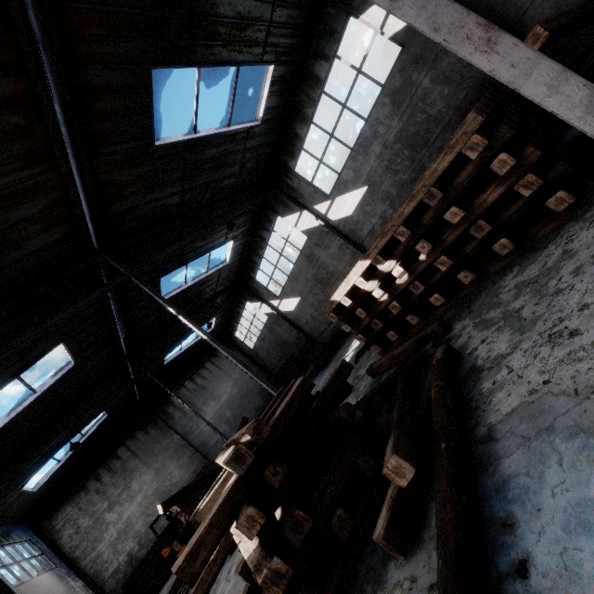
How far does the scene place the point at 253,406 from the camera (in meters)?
23.9

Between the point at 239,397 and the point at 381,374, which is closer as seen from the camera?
the point at 381,374

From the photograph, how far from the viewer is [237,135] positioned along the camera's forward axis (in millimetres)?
10570

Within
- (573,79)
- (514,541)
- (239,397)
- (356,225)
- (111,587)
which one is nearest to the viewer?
(514,541)

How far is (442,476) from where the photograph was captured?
2504 millimetres

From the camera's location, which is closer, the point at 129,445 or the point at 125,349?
the point at 125,349

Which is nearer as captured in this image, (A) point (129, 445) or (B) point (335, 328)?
(B) point (335, 328)

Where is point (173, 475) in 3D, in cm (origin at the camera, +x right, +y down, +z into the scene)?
(-823, 1186, 1972)

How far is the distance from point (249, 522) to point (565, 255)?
191 inches

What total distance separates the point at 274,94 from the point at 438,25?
966 cm

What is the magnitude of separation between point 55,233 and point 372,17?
10852mm

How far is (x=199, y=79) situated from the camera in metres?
8.05

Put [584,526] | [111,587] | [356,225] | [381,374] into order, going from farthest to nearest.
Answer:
[111,587] → [356,225] → [381,374] → [584,526]

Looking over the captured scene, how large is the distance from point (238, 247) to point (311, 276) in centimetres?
445

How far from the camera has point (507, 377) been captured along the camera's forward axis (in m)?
3.16

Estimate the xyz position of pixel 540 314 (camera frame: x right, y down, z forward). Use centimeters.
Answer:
(277, 19, 337)

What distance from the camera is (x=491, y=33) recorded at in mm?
2361

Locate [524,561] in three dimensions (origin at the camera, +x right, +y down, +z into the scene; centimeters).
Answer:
(144, 168, 188)

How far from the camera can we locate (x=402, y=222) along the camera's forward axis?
5512mm

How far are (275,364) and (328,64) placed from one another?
1996cm

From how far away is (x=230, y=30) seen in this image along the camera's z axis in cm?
770

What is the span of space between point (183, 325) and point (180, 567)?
16601mm

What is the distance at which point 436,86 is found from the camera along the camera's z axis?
29.5 ft
